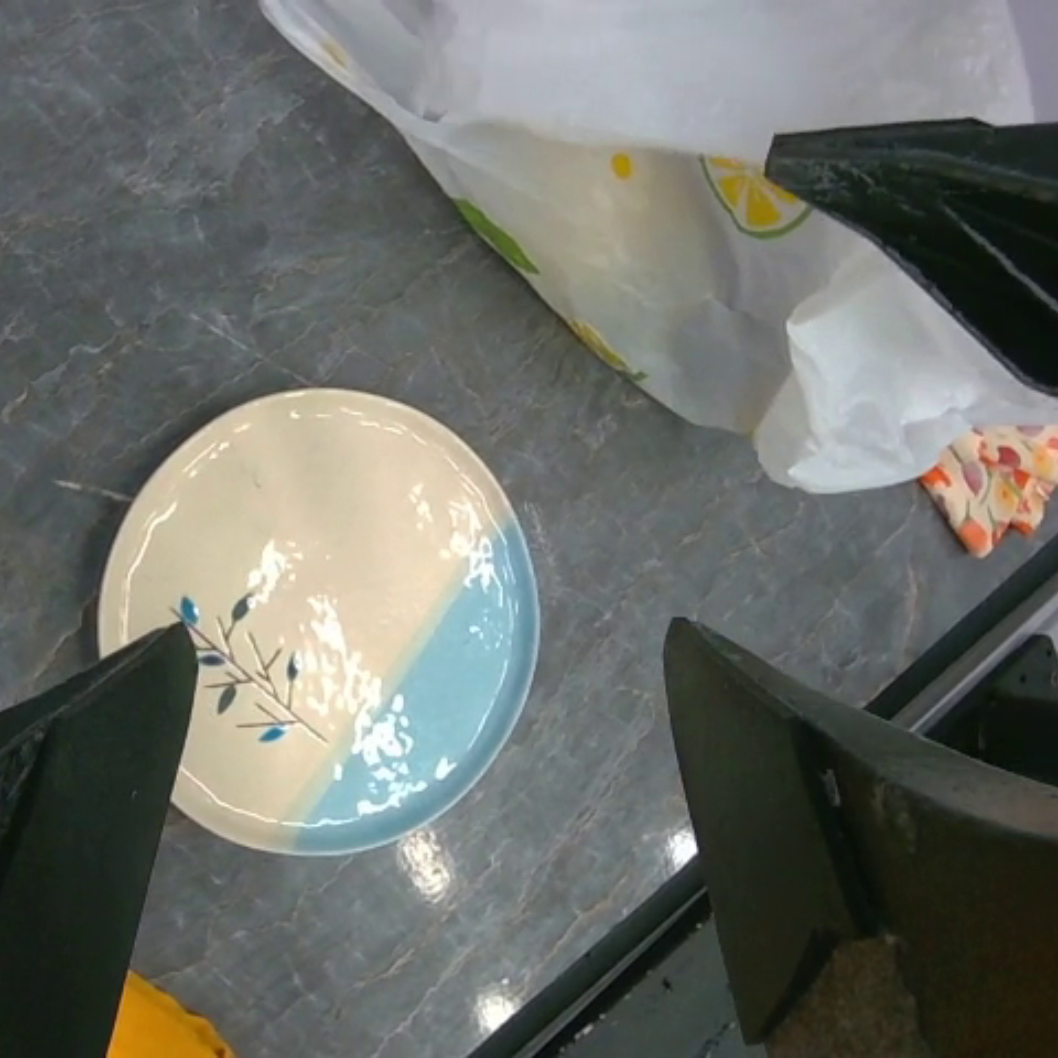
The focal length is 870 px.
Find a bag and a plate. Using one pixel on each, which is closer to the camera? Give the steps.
Bag: pixel (827, 369), depth ≈ 33.3 cm
Plate: pixel (331, 545), depth ≈ 39.6 cm
Comparison: 33.3 < 39.6
Closer to the camera: bag
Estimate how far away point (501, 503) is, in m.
0.433
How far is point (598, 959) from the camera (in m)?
0.466
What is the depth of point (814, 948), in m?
0.091
